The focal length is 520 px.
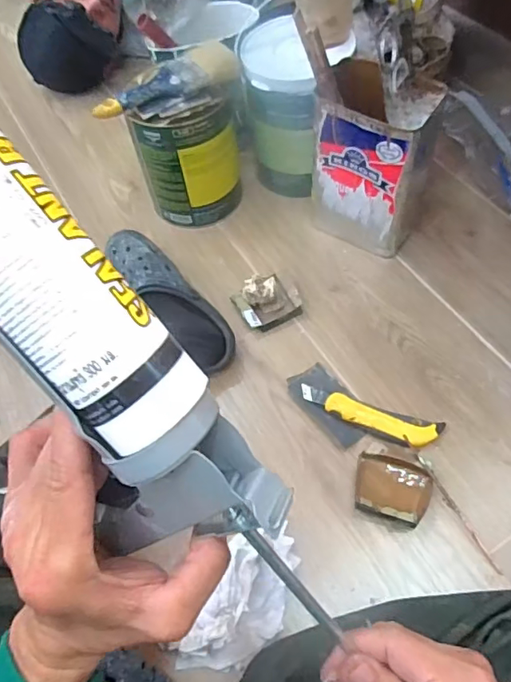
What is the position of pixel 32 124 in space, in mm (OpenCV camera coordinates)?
(-458, -443, 1058)

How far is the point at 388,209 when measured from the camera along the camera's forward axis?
74.3 centimetres

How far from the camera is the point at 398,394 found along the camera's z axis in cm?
69.7

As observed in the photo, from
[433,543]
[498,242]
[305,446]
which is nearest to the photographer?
[433,543]

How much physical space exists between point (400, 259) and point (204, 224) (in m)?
0.331

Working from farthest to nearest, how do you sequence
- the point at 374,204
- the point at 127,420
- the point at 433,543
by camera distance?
the point at 374,204
the point at 433,543
the point at 127,420

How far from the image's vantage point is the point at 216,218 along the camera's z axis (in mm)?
891

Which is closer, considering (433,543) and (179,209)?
(433,543)

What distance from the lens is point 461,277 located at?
801 mm

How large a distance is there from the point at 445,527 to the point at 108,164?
0.832 metres

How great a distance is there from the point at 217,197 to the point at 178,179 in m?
0.085

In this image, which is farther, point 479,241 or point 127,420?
point 479,241

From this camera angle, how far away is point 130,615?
0.235 m

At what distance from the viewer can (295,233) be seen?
0.841 m

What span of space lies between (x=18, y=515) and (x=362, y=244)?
691 millimetres

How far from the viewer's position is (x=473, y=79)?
1102 mm

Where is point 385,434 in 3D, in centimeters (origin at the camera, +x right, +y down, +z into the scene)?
(16.4, 11.9, 65.2)

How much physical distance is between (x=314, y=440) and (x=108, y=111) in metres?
0.530

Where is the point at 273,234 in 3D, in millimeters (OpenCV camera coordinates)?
(30, -176, 847)

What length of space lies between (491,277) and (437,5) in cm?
58.2

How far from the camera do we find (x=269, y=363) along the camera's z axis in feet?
2.417

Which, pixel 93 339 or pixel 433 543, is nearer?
pixel 93 339

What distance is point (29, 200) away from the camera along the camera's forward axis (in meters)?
0.182
